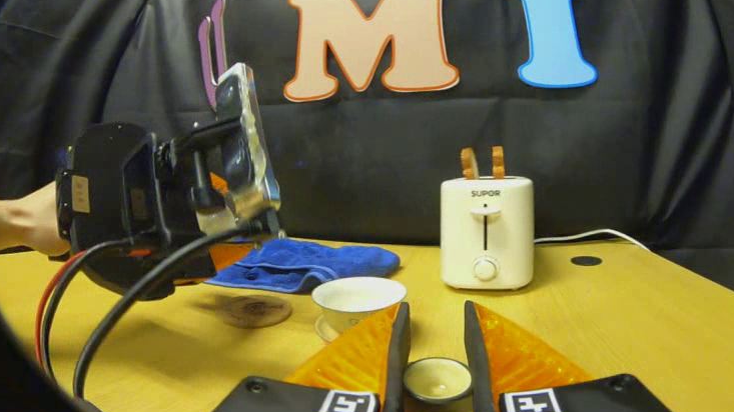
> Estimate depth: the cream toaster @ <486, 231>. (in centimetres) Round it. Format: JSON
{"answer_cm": 38}
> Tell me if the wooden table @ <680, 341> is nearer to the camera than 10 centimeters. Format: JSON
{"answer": false}
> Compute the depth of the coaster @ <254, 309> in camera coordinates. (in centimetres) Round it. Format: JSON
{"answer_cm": 37}
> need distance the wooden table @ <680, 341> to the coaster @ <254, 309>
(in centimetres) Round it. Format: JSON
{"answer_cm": 47}
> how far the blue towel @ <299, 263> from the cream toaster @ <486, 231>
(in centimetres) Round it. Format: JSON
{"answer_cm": 27}
